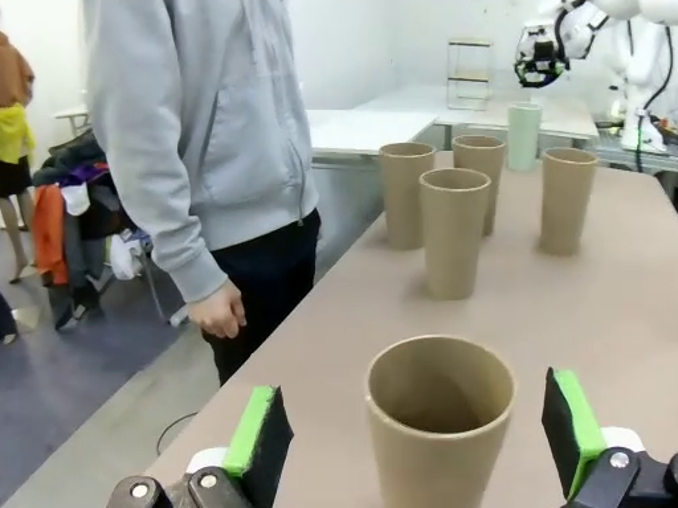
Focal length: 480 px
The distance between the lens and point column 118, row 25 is 0.563m.
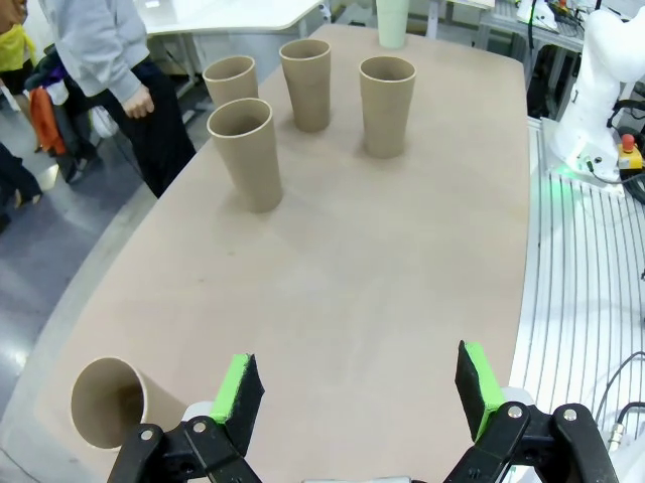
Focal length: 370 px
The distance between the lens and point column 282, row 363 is 0.429m.
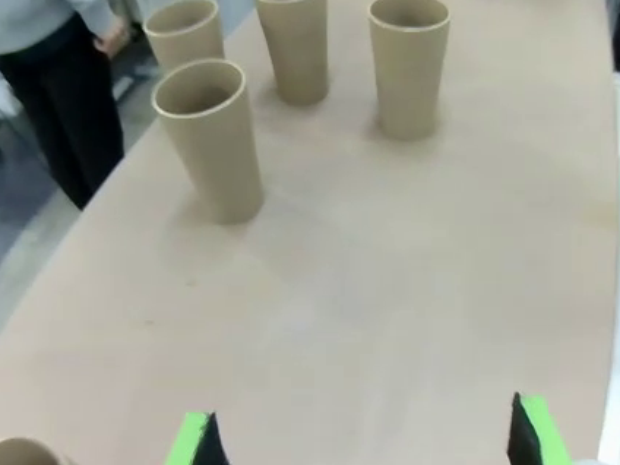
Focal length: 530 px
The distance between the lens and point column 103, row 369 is 0.476m.
